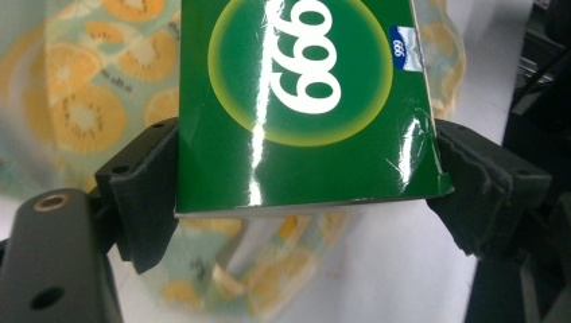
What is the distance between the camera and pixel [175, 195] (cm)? I'd estimate 7.9 centimeters.
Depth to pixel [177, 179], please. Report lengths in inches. I'd say 3.1 inches.
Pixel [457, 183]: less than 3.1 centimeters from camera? no
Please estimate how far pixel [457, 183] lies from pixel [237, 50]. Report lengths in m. Looks like 0.067 meters.
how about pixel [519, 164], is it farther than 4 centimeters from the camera yes
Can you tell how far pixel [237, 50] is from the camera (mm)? It's about 77 millimeters away.
